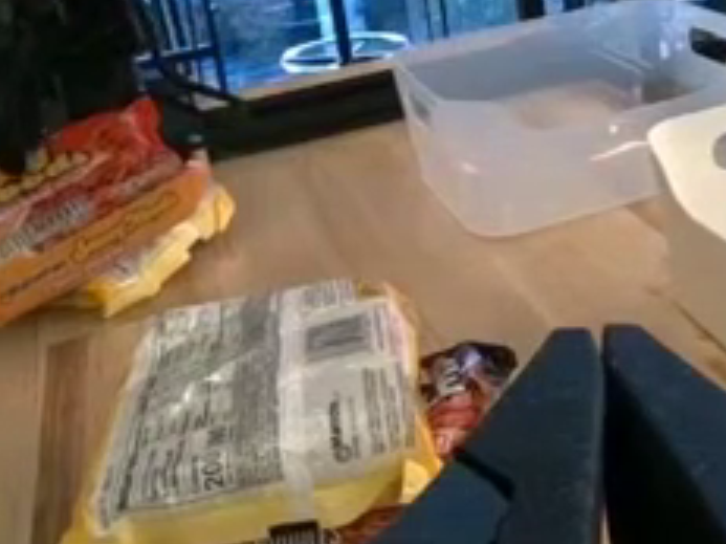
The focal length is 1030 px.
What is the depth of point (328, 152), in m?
0.729
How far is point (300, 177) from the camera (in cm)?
68.8
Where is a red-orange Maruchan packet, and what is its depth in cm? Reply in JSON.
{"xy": [26, 234], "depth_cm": 51.7}
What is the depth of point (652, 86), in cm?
68.0
